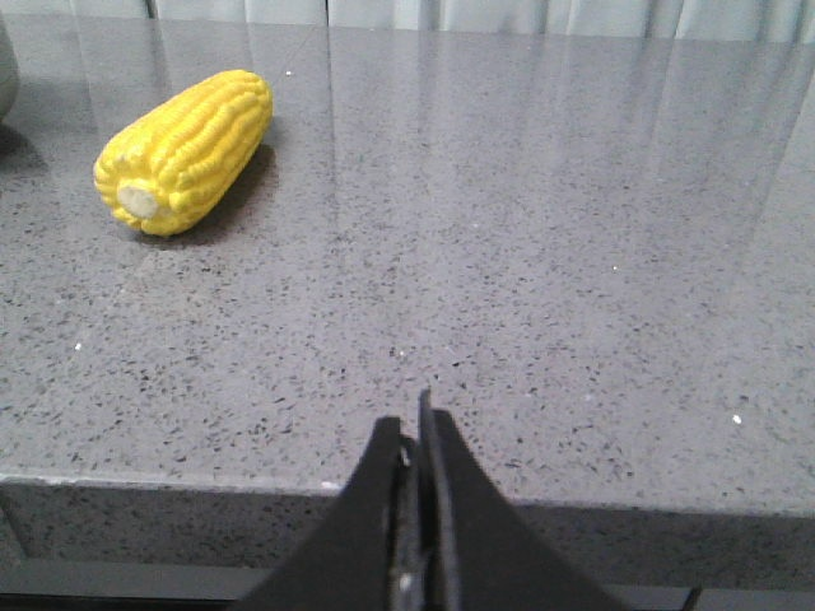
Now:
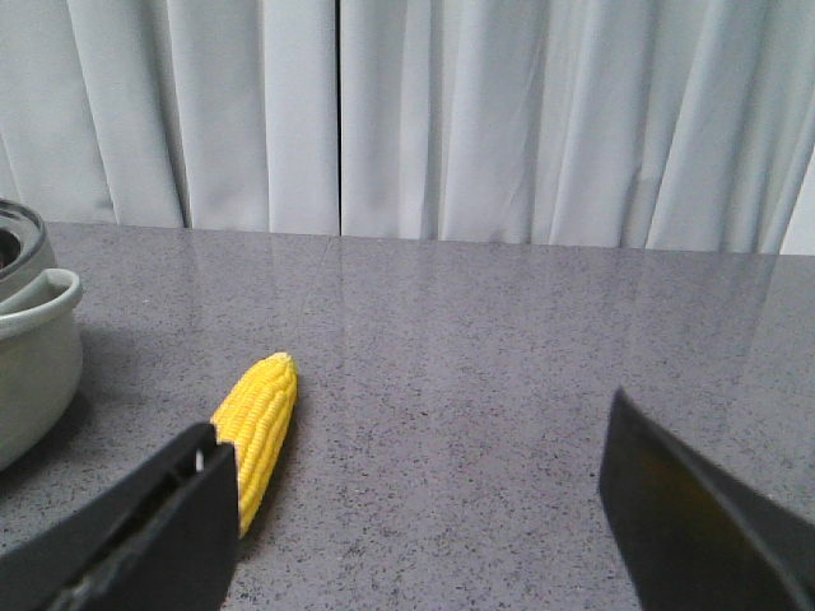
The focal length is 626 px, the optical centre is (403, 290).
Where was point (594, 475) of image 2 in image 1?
[628, 187]
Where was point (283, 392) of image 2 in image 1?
[254, 95]
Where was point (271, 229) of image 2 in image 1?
[248, 20]
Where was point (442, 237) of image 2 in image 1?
[444, 28]
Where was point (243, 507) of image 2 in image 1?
[200, 171]
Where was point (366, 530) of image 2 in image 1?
[356, 224]
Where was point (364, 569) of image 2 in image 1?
[355, 252]
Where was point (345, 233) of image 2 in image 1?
[333, 24]
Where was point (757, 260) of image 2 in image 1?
[800, 47]
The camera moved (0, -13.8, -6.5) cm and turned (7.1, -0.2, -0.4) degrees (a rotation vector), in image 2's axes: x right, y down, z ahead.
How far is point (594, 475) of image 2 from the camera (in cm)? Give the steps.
Same point in image 1: (628, 187)
Lens distortion: small
Corrected for the turn = (628, 187) rotated by (-7.1, 0.2, 0.4) degrees = (628, 267)
Disparity in y = 267 - 475 = -208 px
Pixels from centre = 267 - 290 = -23 px
Depth = (focal length * move down - pixels from centre * move ahead) / disparity = (626 * (-13.8) - (-23) * (-6.5)) / (-208) = (-8638.8 - 149.5) / (-208) = -8788.3 / (-208) = 42.3 cm
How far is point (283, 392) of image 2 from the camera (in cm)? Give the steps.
Same point in image 1: (254, 95)
Lens distortion: small
Corrected for the turn = (254, 95) rotated by (-7.1, 0.2, 0.4) degrees = (262, 176)
Disparity in y = 176 - 392 = -216 px
Pixels from centre = 176 - 290 = -114 px
Depth = (focal length * move down - pixels from centre * move ahead) / disparity = (626 * (-13.8) - (-114) * (-6.5)) / (-216) = (-8638.8 - 741) / (-216) = -9379.8 / (-216) = 43.4 cm
